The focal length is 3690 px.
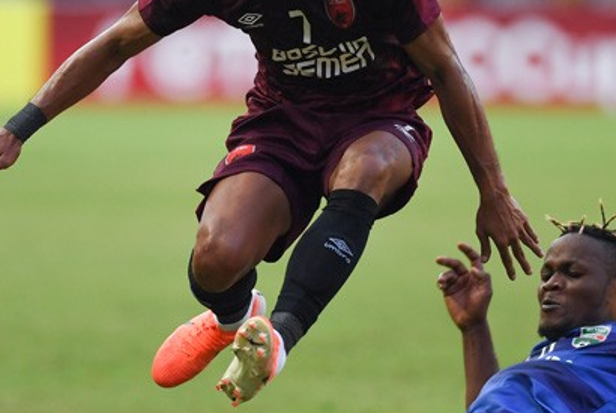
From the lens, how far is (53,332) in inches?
1057

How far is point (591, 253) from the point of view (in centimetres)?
1298

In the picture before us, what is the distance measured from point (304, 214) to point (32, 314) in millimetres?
14281

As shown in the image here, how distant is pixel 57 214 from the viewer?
135 feet

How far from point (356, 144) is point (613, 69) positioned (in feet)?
171

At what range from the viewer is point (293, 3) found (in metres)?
13.5

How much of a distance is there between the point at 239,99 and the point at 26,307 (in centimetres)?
3549

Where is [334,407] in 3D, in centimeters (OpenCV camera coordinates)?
(15, 116, 2126)

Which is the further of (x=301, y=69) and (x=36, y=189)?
(x=36, y=189)

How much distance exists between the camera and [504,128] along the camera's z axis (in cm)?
5852

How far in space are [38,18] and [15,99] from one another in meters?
1.48

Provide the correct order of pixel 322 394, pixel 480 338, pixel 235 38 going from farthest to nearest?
pixel 235 38
pixel 322 394
pixel 480 338

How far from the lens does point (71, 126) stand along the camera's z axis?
2400 inches

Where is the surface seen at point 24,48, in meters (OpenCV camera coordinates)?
(-4.98, -2.77, 65.10)

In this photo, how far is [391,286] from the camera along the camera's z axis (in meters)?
32.1

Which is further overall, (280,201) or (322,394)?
(322,394)

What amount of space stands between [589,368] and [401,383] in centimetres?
1023

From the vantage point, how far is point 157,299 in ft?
98.9

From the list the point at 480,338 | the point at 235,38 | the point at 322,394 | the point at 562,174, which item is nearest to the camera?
the point at 480,338

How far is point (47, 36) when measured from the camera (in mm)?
64906

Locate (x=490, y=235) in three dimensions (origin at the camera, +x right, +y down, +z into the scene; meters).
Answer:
(0.70, 0.11, 14.08)

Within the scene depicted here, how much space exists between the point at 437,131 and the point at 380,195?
4688 cm
